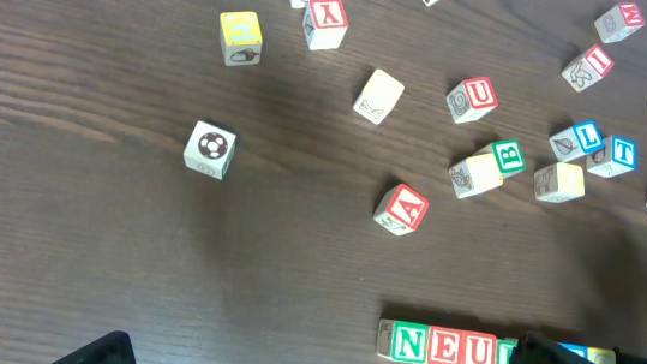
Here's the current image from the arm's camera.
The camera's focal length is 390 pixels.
Operator: Consider two statements: the J-marked block seen at (373, 103) is to the right of the wooden cube seen at (558, 179), and the J-marked block seen at (373, 103) is to the left of the wooden cube seen at (558, 179). Which statement holds, the first claim or the second claim?
Robot: the second claim
Operator: If the wooden cube seen at (558, 179) got shoved away from the J-marked block seen at (373, 103), would it move to the right from the camera's view?
Robot: yes
